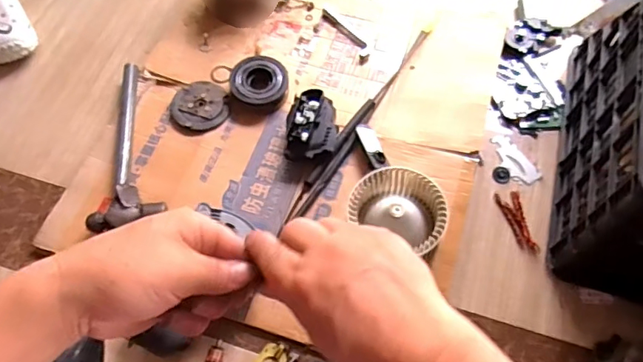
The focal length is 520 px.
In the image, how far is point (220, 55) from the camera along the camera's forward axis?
99.9cm

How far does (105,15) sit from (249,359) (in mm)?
769

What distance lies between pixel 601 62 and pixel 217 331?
72.0cm

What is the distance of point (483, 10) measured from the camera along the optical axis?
1032 mm

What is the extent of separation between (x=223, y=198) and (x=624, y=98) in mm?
600

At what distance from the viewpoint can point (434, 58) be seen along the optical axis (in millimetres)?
971

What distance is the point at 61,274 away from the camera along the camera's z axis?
11.29 inches

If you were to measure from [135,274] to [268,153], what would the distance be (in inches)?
24.04

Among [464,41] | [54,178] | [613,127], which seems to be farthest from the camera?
[464,41]

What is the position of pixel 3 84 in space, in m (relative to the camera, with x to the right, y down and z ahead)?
(-0.623, -0.190, 1.000)

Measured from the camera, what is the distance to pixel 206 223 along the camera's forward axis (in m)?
0.336

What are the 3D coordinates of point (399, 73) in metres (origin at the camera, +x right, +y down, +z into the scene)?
(0.147, -0.201, 0.966)

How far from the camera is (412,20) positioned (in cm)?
103.3

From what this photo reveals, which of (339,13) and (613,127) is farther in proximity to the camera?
(339,13)

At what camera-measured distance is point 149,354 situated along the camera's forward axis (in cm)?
74.1

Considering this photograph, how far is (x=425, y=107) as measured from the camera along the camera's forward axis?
921mm

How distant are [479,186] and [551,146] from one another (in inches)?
6.17

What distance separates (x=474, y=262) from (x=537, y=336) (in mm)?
138

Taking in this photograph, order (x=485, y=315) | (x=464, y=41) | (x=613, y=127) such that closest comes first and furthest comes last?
(x=613, y=127) < (x=485, y=315) < (x=464, y=41)

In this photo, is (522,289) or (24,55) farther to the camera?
(24,55)

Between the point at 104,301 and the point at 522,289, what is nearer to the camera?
the point at 104,301

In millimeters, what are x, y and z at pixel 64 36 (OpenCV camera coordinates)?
(-523, -293, 1036)

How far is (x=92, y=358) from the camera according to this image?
0.704 m
